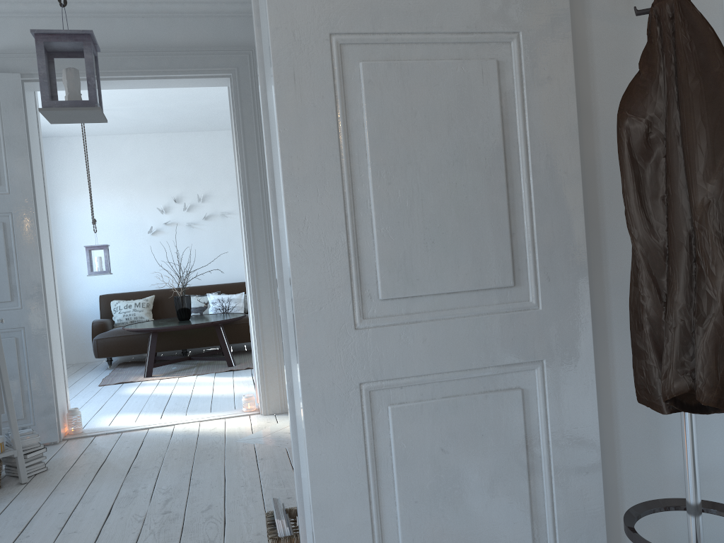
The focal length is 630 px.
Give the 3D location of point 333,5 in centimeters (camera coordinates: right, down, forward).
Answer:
(-6, -56, 127)

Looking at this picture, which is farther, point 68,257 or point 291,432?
point 68,257

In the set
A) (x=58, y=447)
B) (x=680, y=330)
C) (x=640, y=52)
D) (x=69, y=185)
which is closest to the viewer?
(x=680, y=330)

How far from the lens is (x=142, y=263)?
7.95 meters

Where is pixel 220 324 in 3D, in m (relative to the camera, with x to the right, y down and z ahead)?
(-1.46, 0.42, 6.44)

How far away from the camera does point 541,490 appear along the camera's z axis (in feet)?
4.60

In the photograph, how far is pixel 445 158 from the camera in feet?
4.36

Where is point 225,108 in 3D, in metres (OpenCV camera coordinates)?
(-1.53, -1.96, 7.03)

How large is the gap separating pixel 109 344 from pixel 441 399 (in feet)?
20.9

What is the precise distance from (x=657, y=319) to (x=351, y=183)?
2.09 feet

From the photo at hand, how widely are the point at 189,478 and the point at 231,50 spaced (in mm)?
2753

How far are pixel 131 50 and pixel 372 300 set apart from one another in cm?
351

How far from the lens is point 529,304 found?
4.53 feet

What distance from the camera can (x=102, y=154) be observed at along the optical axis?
782cm

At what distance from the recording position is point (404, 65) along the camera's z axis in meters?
1.31

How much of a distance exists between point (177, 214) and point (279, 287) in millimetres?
6818

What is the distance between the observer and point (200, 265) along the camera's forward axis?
26.6ft

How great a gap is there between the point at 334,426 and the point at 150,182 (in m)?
7.32

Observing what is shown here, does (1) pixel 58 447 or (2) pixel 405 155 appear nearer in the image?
(2) pixel 405 155

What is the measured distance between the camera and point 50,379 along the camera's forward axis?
13.1ft

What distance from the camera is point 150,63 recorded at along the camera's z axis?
410 centimetres

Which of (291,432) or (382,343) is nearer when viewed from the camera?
(382,343)

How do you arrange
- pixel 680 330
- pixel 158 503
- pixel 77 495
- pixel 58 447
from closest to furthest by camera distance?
pixel 680 330
pixel 158 503
pixel 77 495
pixel 58 447
